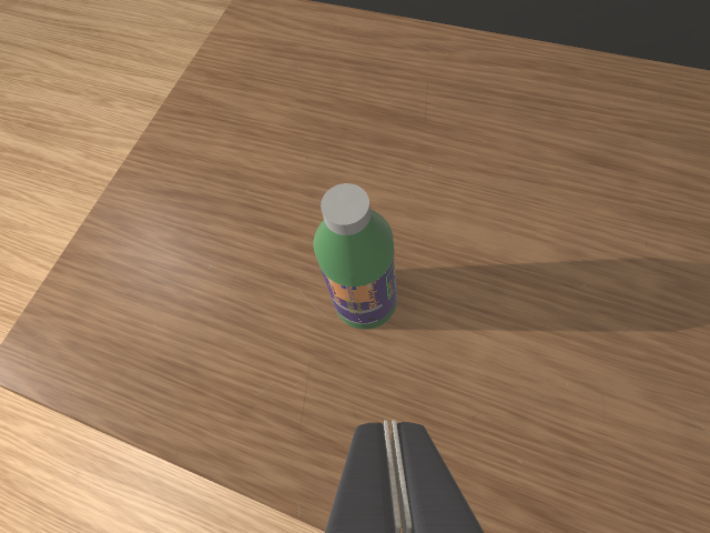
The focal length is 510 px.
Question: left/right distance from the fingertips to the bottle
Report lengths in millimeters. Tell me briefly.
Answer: Roughly 4 millimeters left.

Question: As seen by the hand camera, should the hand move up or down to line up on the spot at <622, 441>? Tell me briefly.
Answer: Down.

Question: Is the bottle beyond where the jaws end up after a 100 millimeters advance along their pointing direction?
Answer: yes

